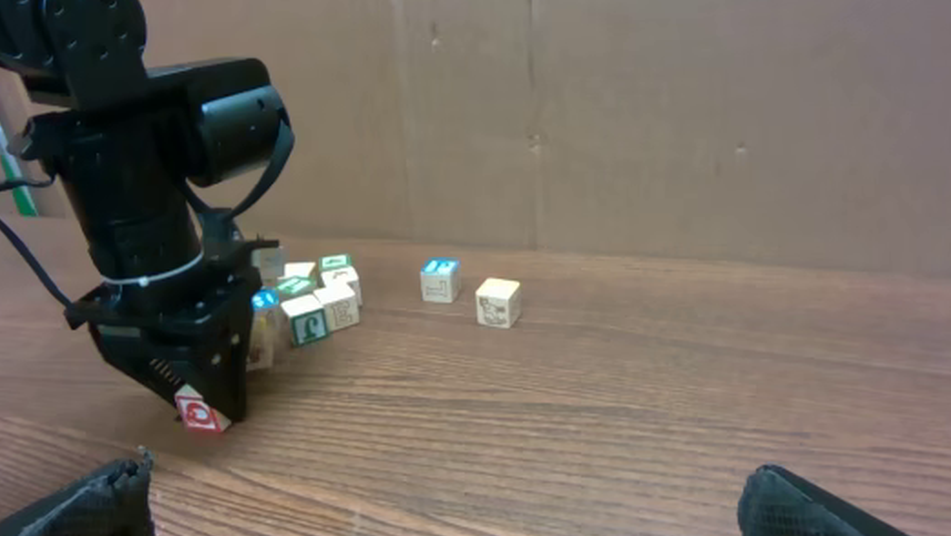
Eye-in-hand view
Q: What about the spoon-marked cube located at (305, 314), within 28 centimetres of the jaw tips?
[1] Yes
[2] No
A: [2]
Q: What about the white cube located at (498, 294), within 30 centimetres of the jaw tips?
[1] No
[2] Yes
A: [1]
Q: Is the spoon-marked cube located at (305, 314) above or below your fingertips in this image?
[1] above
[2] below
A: [1]
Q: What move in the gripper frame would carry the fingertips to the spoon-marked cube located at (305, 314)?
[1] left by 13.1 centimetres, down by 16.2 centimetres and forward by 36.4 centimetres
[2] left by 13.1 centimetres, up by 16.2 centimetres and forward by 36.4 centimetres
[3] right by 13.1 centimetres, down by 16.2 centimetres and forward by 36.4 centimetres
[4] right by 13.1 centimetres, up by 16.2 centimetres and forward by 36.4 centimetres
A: [1]
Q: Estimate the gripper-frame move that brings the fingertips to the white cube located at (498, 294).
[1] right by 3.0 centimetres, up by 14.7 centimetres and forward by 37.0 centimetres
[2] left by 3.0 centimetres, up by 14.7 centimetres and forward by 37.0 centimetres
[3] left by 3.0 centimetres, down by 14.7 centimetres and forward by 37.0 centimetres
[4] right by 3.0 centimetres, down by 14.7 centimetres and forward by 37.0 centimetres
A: [4]
